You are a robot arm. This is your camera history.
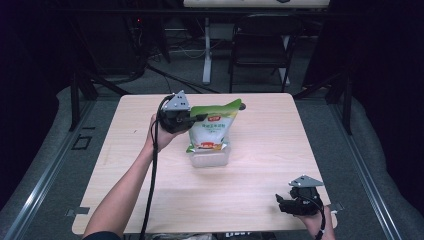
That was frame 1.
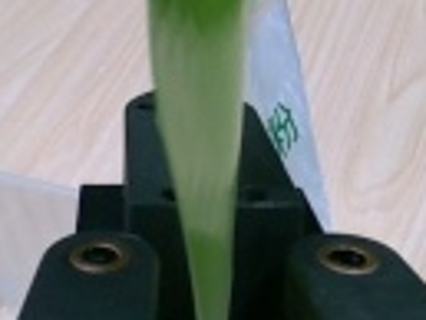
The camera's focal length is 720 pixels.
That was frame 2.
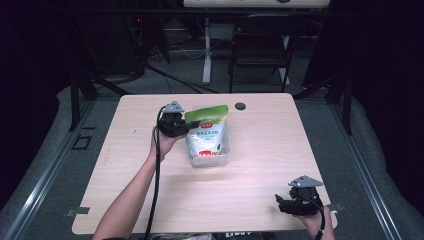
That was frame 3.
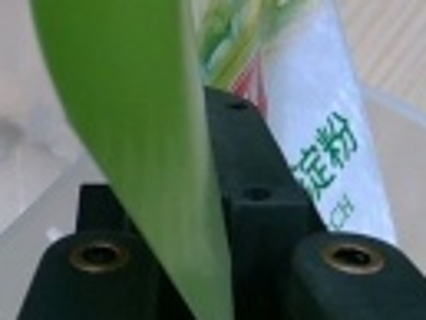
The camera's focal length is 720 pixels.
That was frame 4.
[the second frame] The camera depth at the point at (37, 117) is 43.9 cm.
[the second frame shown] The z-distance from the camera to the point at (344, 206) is 37.9 cm.
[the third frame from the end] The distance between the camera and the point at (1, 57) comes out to 48.2 cm.
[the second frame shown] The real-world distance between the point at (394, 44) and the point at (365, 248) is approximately 39.7 cm.
